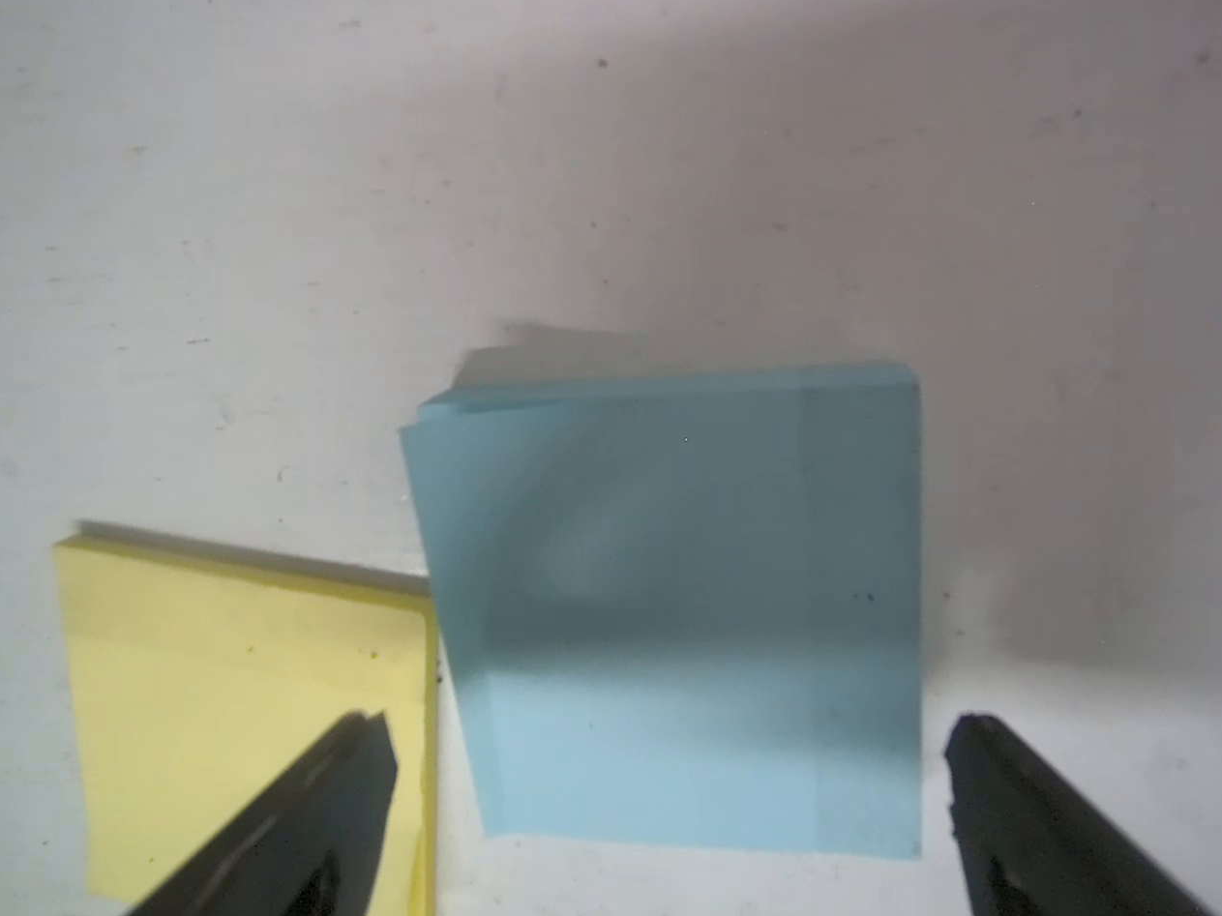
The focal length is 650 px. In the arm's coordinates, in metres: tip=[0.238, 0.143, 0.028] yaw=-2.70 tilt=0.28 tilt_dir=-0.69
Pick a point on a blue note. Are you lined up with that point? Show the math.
Blue note: at (696, 680)
Where the gripper would land: (665, 693)
Error right in the picture ≈ 0.005 m
Error up in the picture ≈ 0.002 m
Picture right, in the arm's axes = (cos(yaw), sin(yaw)) = (cos(-2.70), sin(-2.70)) = (-0.904, -0.427)
Picture up, in the arm's axes = (-sin(yaw), cos(yaw)) = (0.427, -0.904)
Move = error right × picture right + error up × picture up = 0.005 × (-0.904, -0.427) + 0.002 × (0.427, -0.904) = (-0.004, -0.004) m
Goal = tip + move = (0.238, 0.143) + (-0.004, -0.004) = (0.234, 0.139) m
Length of the move = √((-0.004)² + (-0.004)²) = 0.006 m
Lined up (within 0.02 m)? 0.006 < 0.02, so yes
